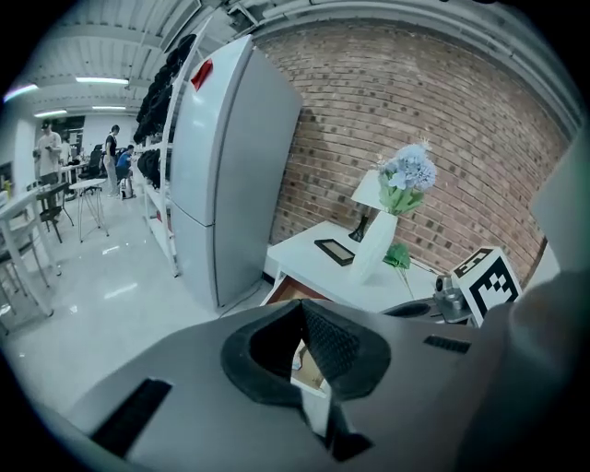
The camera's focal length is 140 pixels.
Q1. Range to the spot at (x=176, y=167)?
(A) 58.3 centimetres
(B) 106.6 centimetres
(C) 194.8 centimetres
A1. (A) 58.3 centimetres

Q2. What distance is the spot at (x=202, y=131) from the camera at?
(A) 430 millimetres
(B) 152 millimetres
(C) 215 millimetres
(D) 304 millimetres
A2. (A) 430 millimetres

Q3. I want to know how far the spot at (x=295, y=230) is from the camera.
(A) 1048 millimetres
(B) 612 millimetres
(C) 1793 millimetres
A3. (A) 1048 millimetres

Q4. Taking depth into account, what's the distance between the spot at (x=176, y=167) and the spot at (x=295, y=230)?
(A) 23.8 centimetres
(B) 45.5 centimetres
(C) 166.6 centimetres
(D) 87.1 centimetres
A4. (D) 87.1 centimetres

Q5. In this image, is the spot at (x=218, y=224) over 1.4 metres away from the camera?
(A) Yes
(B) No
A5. (B) No

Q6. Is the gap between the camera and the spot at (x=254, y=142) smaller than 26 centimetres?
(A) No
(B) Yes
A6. (A) No

